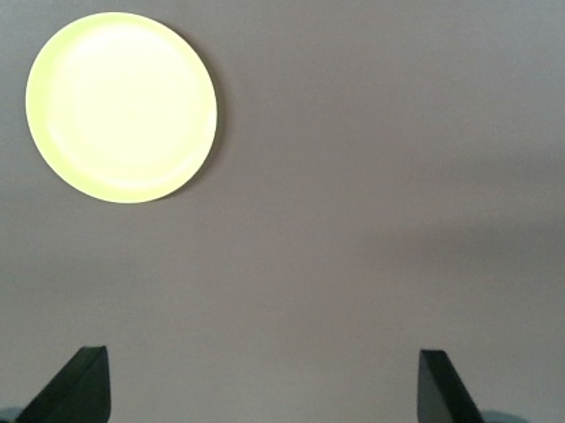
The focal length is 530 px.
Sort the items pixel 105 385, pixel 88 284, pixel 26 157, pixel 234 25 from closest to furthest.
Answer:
pixel 105 385, pixel 234 25, pixel 26 157, pixel 88 284

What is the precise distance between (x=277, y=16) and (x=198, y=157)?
158mm

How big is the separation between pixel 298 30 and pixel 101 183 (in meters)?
0.251

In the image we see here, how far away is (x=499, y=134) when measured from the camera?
0.519m

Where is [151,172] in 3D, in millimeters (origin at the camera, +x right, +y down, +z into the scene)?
(-133, -40, 539)

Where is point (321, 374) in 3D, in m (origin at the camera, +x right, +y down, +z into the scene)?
(0.044, 0.182, 0.599)

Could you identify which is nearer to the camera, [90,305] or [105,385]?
[105,385]

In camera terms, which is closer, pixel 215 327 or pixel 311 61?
pixel 311 61

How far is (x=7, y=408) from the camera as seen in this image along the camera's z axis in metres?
0.624

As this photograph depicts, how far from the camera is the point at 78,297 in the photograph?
0.585m

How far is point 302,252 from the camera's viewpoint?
0.561m

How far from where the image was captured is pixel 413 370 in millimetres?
593

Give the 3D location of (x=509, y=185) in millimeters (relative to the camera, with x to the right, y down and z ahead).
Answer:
(235, -27, 532)

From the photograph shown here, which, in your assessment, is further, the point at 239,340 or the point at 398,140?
the point at 239,340

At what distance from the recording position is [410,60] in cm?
50.3

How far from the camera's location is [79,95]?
52.2 centimetres

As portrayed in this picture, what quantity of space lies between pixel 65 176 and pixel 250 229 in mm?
193

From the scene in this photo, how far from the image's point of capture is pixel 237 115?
1.722 feet

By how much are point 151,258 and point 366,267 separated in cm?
22.8

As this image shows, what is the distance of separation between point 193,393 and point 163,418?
1.87 inches

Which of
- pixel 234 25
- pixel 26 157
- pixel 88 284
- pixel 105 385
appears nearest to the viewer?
pixel 105 385

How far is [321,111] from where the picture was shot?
0.520 meters

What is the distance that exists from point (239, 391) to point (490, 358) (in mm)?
283
